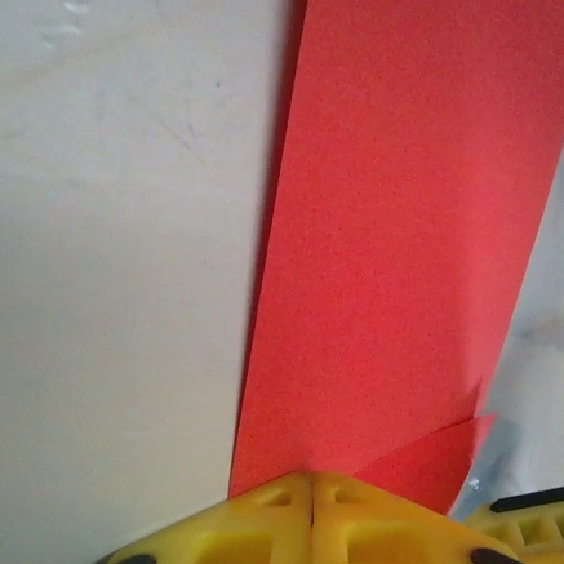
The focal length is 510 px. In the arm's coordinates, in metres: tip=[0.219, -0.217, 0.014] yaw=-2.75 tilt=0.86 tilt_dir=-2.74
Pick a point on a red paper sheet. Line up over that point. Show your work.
Red paper sheet: at (430, 112)
Spot straight below the gripper: (306, 494)
Gap right in the picture: about 0.029 m
Gap up in the picture: about 0.065 m
Picture right, in the arm's axes = (cos(yaw), sin(yaw)) = (cos(-2.75), sin(-2.75)) = (-0.924, -0.382)
Picture up, in the arm's axes = (-sin(yaw), cos(yaw)) = (0.382, -0.924)
Move = gap right * picture right + gap up * picture up = 0.029 * (-0.924, -0.382) + 0.065 * (0.382, -0.924) = (-0.002, -0.071) m
New position = tip + move = (0.219, -0.217) + (-0.002, -0.071) = (0.217, -0.288) m
Distance to move = sqrt((-0.002)^2 + (-0.071)^2) = 0.071 m
Already lined up (within 0.02 m)? 0.071 >= 0.02, so no
